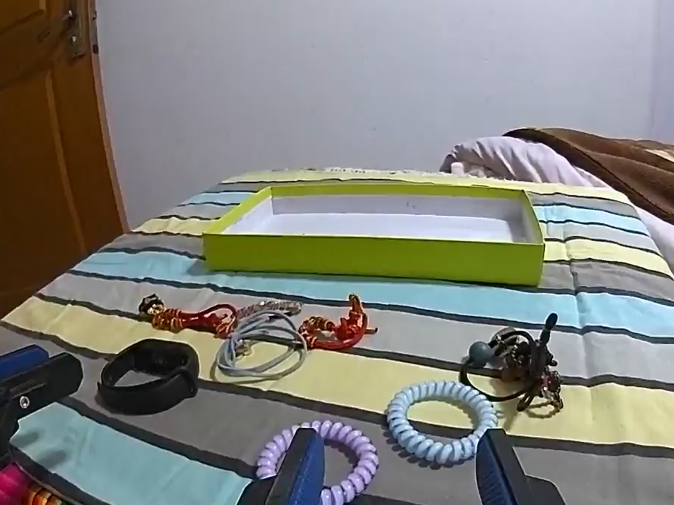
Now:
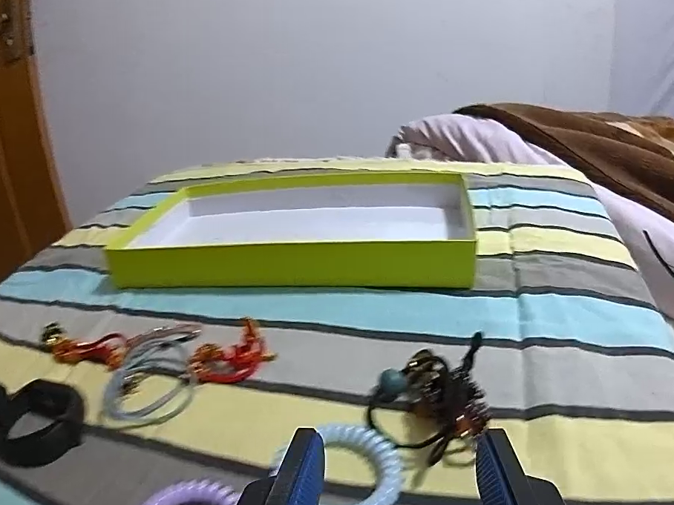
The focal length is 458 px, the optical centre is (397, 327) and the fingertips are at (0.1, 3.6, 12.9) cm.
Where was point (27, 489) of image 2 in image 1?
[139, 432]
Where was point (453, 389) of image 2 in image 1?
[536, 354]
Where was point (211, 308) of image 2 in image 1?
[307, 290]
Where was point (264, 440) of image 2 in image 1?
[376, 393]
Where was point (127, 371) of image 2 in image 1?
[238, 336]
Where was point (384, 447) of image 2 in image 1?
[479, 399]
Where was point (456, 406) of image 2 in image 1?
[539, 367]
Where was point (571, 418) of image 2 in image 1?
[625, 386]
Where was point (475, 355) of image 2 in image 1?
[549, 332]
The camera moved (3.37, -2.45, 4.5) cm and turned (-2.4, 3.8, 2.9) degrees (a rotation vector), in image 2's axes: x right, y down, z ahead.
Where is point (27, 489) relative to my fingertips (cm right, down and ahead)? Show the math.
In image 1: (139, 432)
Lens distortion: too large to triangulate
Depth: about 15.8 cm
Right of the camera: about -18.1 cm
Down from the camera: about 7.9 cm
From the fingertips = (right, down, depth) - fingertips = (-18.1, 7.9, 15.8) - (0.1, 3.6, 12.9) = (-18.2, 4.3, 2.9) cm
Would the fingertips close on that exact spot? no
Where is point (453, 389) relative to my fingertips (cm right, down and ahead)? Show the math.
In image 1: (536, 354)
Lens distortion: small
Without the rotation = (536, 354) rotated by (2.4, -3.8, -2.9) degrees = (504, 328)
Disparity in y = 328 - 389 = -61 px
Pixels from centre = 328 - 327 = 1 px
Depth = (focal length * move down - pixels from centre * move ahead) / disparity = (458 * (-2.45) - 1 * 4.5) / (-61) = (-1122.1 - 4.5) / (-61) = -1126.6 / (-61) = 18.5 cm
Right of the camera = (x - centre x) * depth / focal length = (453 - 397) * 18.5 / 458 = 2.3 cm
Down from the camera = (y - centre y) * depth / focal length = (389 - 327) * 18.5 / 458 = 2.5 cm
From the fingertips = (right, down, depth) - fingertips = (2.3, 2.5, 18.5) - (0.1, 3.6, 12.9) = (2.2, -1.1, 5.6) cm
Would the fingertips close on that exact spot? no
